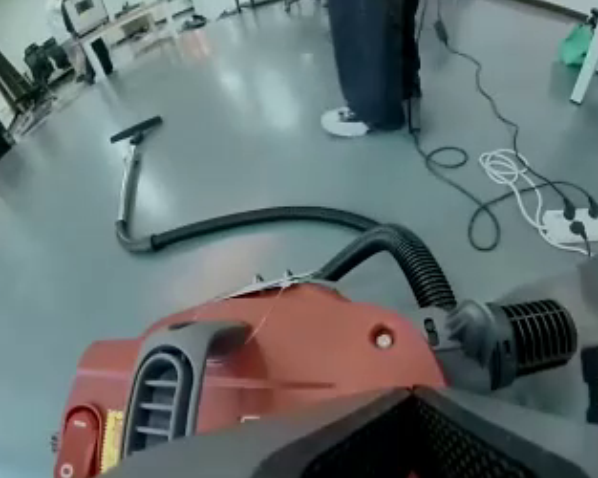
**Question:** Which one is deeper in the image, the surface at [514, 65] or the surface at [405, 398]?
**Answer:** The surface at [514, 65]

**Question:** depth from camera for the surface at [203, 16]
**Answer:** Approximately 401.9 cm

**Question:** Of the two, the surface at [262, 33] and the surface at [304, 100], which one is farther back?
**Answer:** The surface at [262, 33]

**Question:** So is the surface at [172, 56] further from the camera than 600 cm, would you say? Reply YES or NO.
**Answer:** NO

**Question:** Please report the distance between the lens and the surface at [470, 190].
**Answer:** Approximately 67.4 cm

